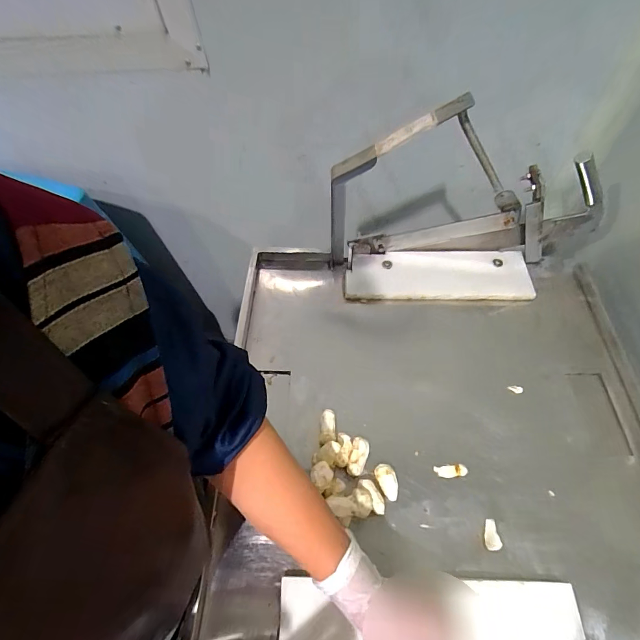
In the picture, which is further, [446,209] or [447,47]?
[446,209]

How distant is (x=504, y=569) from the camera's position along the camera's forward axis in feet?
1.37

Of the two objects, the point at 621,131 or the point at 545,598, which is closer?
the point at 545,598

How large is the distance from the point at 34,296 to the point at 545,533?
1.800 feet

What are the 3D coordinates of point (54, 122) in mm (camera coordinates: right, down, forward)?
(-518, -386, 731)

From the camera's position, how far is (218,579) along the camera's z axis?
425 millimetres

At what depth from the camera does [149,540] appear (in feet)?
0.77

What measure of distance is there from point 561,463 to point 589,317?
9.83 inches

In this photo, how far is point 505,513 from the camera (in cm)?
45.2

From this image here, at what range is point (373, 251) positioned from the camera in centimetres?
66.0

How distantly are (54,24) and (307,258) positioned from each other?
55.6 centimetres

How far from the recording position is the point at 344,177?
0.51 metres

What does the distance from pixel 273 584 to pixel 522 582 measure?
0.28 m

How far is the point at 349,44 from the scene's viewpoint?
50.2 cm

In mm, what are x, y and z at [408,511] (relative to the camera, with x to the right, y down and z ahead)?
(112, 240, 463)

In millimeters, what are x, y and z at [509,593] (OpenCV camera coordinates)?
(206, 297, 400)

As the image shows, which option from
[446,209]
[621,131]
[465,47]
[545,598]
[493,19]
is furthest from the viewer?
[446,209]

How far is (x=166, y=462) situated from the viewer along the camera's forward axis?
0.23 m

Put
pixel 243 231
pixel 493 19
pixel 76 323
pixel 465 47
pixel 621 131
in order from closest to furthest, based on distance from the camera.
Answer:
pixel 76 323 → pixel 493 19 → pixel 465 47 → pixel 621 131 → pixel 243 231

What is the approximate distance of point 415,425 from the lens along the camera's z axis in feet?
1.71

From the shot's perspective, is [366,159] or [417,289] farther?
[417,289]

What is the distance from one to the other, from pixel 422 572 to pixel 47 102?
98.2 centimetres

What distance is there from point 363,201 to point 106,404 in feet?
2.31
